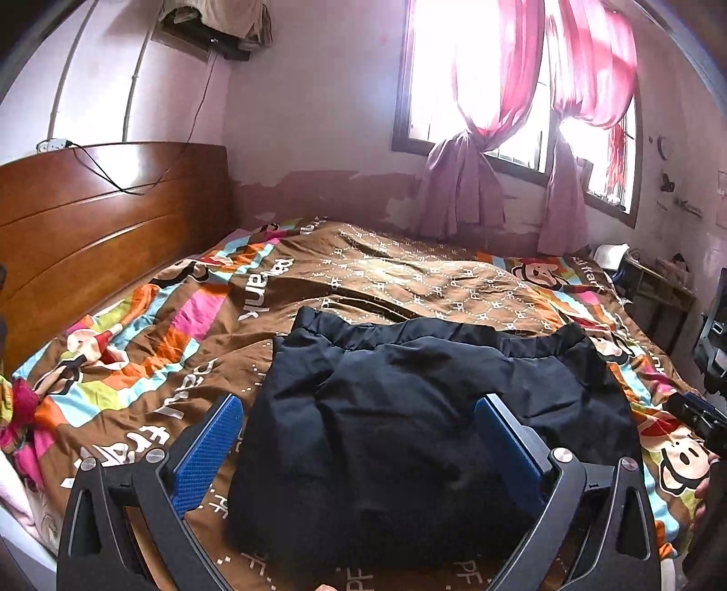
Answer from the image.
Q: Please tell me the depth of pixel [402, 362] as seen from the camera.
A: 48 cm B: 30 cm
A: B
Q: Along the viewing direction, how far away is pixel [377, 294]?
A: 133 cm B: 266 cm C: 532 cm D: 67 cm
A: D
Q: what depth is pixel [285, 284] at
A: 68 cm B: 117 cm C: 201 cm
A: A
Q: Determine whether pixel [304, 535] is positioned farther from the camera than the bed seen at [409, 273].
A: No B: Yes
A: A
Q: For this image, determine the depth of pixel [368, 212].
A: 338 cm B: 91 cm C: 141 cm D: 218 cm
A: C
